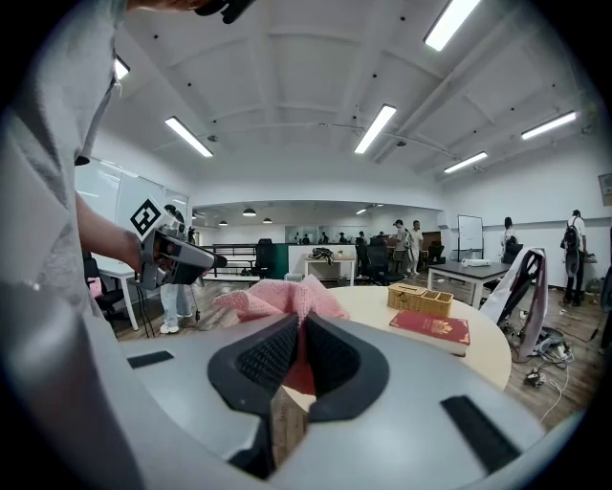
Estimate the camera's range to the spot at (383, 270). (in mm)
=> 2592 millimeters
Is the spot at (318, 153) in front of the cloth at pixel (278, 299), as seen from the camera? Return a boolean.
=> false
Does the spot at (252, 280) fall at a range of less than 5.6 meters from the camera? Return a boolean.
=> true
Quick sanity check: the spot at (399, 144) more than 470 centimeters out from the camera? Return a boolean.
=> false
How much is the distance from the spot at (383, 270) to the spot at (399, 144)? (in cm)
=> 247.9 centimeters
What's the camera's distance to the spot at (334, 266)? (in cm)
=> 364.6 centimeters
